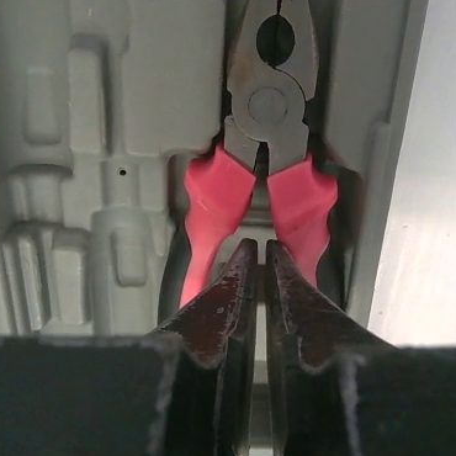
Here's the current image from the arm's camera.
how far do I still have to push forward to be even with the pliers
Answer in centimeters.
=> 2.3 cm
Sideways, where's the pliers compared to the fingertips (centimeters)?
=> 0.3 cm right
